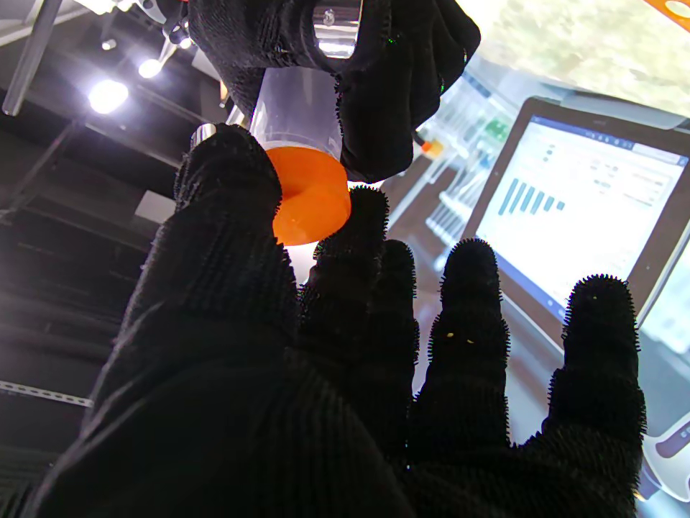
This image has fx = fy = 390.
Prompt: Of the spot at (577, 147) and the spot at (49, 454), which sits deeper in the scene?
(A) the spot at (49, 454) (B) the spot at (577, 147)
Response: A

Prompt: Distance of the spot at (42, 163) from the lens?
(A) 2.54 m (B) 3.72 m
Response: B

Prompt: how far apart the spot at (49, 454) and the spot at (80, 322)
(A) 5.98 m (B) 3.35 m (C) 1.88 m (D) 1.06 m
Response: D

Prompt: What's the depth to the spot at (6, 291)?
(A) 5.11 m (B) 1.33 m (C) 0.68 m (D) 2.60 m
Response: D

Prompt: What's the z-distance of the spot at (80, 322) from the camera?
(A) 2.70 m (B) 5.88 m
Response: A

